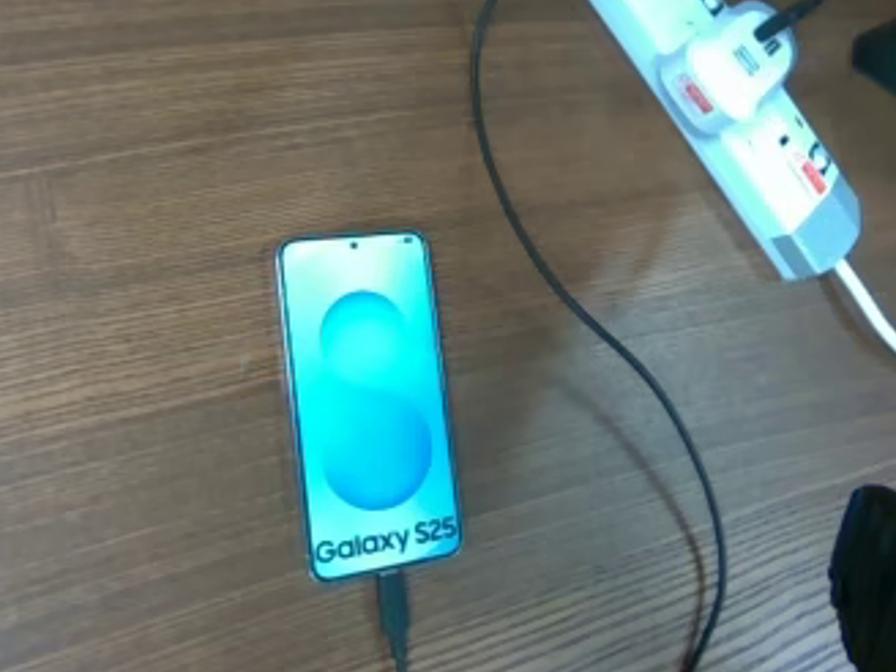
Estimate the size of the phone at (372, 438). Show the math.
True span ≈ 14.4 cm
Edges: (350, 235), (386, 567)
Apparent span = √((386 - 350)² + (567 - 235)²) = 334 px
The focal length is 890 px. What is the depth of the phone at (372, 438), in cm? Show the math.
Distance from the camera = focal length × true span / apparent span = 890 × 14.4 / 334 = 38.4 cm
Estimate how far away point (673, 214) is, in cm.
47.8
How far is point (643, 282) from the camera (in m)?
0.463
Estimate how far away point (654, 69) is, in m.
0.476
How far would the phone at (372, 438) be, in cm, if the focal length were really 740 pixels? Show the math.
Distance from the camera = focal length × true span / apparent span = 740 × 14.4 / 334 = 31.9 cm
